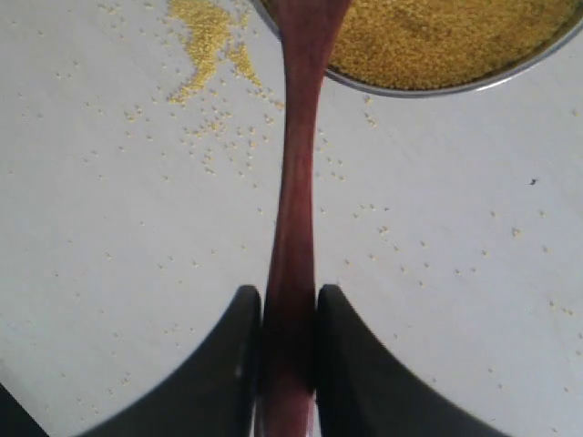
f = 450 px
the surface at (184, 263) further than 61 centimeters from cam no
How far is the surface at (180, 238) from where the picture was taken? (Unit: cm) Around 27 centimeters.
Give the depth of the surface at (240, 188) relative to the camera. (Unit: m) It's roughly 0.25 meters from the lens.
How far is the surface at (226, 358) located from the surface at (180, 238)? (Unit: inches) It comes to 8 inches.
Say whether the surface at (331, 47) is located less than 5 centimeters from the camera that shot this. no
